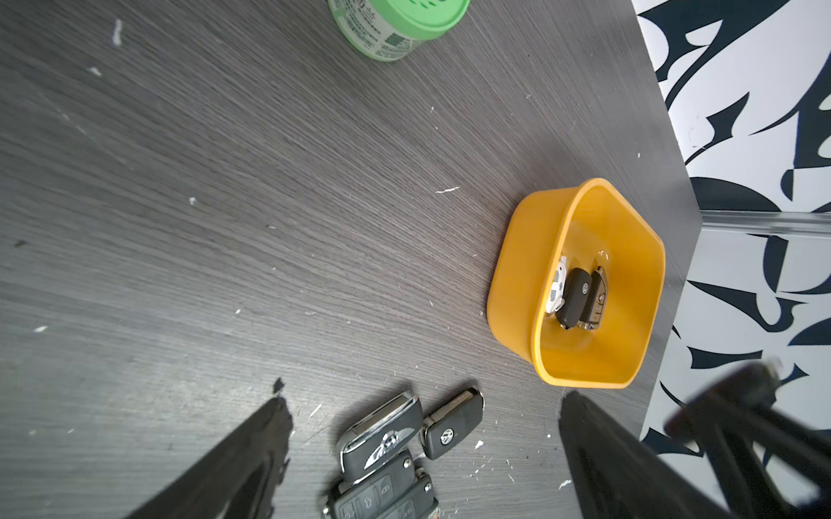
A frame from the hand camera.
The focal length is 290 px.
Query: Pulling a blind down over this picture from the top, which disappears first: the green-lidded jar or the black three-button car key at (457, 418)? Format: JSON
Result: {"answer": "the green-lidded jar"}
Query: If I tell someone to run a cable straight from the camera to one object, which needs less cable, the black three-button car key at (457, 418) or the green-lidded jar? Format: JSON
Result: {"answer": "the green-lidded jar"}
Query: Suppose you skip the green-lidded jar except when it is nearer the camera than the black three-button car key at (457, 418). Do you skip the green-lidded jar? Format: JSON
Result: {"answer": "no"}
